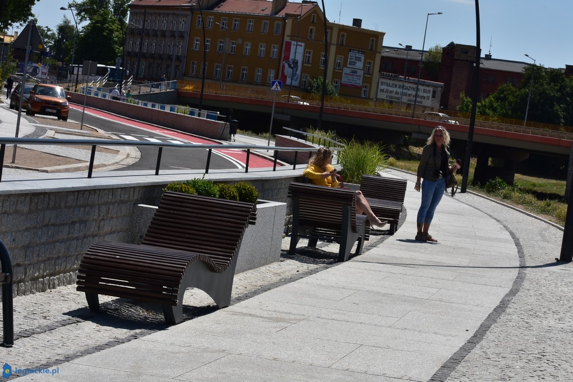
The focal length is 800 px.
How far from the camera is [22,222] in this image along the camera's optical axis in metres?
6.48

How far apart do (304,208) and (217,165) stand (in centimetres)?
280

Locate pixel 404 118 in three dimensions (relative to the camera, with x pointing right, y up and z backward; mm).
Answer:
(10036, 6203, -68438)

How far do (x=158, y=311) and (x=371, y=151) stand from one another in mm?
12997

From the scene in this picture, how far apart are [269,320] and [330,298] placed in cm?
137

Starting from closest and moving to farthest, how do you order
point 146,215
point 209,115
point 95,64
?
1. point 146,215
2. point 95,64
3. point 209,115

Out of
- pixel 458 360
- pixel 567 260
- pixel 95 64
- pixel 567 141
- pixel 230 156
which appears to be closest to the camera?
pixel 458 360

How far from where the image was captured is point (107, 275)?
610 cm

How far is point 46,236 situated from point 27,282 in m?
0.42

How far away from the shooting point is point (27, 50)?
698 inches

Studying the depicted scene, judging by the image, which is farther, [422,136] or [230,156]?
[422,136]

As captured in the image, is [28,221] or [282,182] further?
[282,182]

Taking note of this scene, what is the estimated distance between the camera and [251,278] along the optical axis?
29.8ft

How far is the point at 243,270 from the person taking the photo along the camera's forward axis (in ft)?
30.4

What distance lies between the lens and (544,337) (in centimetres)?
708

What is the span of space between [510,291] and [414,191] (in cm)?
1841

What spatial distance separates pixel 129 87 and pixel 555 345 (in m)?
73.6

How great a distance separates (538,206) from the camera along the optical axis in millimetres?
30484

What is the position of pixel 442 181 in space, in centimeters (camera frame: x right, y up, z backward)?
(264, 17, -1361)

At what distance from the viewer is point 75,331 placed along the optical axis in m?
5.84

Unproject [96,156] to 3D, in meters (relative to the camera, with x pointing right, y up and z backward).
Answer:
(-3.32, 0.60, -14.03)

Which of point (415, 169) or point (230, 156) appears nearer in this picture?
point (230, 156)

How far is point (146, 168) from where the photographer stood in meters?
11.8
